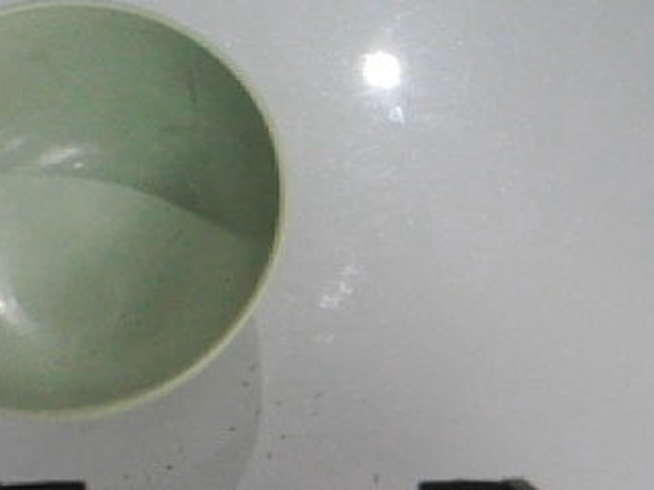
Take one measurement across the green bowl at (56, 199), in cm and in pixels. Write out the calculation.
Real size ≈ 12.0 cm
Edge pixels: (54, 3), (54, 413)
Apparent size = 413 - 3 = 410 px
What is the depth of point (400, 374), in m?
0.333
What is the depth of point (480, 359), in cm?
33.4
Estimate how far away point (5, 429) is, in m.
0.330
